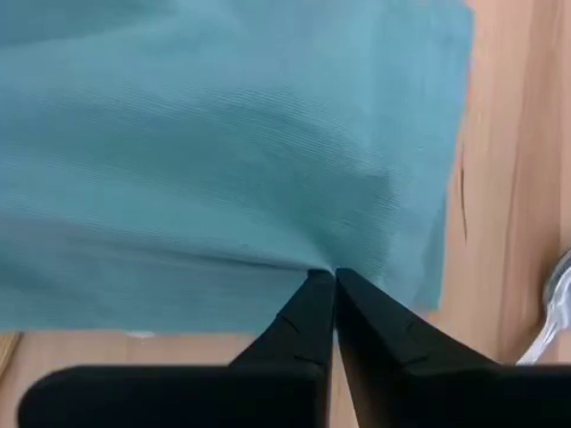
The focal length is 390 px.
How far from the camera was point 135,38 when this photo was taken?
12.4 cm

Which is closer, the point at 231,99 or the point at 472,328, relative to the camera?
the point at 231,99

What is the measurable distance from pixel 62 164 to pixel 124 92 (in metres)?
0.029

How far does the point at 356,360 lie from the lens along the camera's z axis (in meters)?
0.081

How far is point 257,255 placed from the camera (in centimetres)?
11.8

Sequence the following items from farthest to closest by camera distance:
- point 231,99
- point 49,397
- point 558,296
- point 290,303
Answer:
1. point 558,296
2. point 231,99
3. point 290,303
4. point 49,397

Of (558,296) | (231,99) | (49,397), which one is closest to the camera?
(49,397)

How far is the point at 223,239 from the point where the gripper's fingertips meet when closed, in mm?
36

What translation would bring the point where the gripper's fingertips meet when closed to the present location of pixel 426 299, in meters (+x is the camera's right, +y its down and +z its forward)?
(0.044, 0.015, 0.046)

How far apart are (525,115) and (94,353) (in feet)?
0.668

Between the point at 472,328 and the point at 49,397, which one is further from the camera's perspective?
the point at 472,328

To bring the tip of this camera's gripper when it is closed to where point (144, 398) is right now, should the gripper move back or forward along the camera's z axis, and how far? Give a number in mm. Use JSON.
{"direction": "back", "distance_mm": 74}

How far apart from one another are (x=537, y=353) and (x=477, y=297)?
0.034m

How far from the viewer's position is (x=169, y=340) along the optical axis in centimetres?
14.3

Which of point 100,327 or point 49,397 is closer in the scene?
point 49,397

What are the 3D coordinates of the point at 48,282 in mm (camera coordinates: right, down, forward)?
(-76, 22, 124)

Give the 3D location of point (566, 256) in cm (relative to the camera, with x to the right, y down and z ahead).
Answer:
(11.8, 1.8, 15.7)

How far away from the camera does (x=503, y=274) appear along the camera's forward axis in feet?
0.526

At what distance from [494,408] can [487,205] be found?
146 mm

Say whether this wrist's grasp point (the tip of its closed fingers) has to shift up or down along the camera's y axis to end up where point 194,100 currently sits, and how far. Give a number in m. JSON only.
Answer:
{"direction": "up", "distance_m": 0.055}

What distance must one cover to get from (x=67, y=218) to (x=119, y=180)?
0.019m

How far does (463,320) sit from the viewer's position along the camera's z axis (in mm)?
158

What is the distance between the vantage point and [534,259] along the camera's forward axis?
161 millimetres

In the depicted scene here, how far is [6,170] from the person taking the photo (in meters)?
0.118

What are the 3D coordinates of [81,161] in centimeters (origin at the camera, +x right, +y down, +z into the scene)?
(-6.3, -1.6, 12.1)

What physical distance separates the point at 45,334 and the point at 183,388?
131 millimetres

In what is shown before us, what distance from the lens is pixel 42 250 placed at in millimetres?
123
